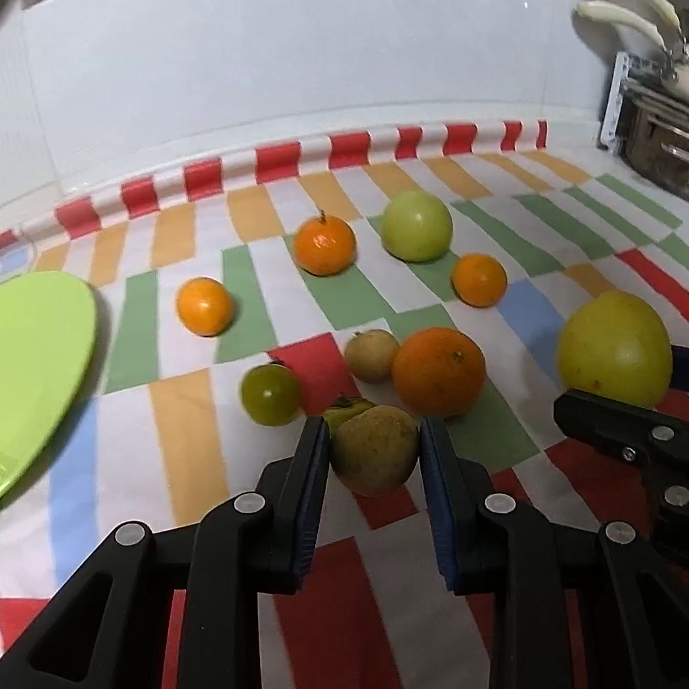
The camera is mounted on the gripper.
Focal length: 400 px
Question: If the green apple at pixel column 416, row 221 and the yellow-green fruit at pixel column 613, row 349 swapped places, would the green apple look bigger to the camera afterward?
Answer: Yes

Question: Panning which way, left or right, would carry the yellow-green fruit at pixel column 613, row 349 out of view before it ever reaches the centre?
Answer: Left

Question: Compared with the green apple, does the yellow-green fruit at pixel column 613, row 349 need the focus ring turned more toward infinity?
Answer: No

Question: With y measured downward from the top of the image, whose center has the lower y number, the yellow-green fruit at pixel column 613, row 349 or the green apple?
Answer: The green apple

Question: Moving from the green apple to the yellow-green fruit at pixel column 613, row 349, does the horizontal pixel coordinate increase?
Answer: Yes

